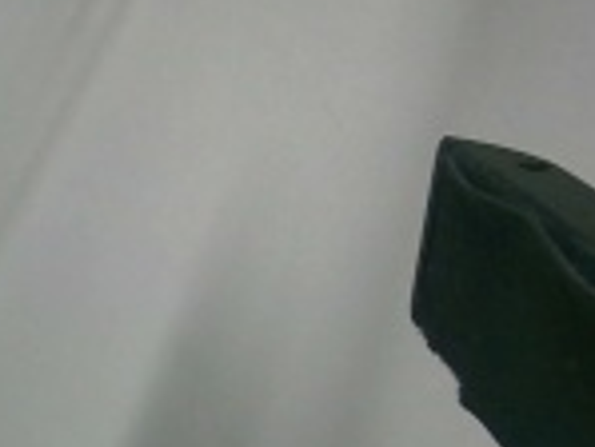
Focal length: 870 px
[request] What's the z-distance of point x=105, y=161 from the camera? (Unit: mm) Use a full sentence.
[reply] The range from the camera to point x=105, y=161 is 185 mm.
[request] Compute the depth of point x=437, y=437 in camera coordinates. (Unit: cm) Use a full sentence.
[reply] The range from the camera to point x=437, y=437 is 16.9 cm.
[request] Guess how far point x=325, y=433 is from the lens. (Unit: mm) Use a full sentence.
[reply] Looking through the camera, point x=325, y=433 is about 165 mm away.
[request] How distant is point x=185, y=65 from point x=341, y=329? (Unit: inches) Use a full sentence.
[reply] Measured in 3D, the distance from point x=341, y=329 to point x=185, y=65 is 2.8 in.
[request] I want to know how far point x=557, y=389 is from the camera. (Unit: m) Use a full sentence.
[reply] Point x=557, y=389 lies at roughly 0.087 m from the camera.
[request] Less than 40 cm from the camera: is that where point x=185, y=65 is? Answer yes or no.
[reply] yes
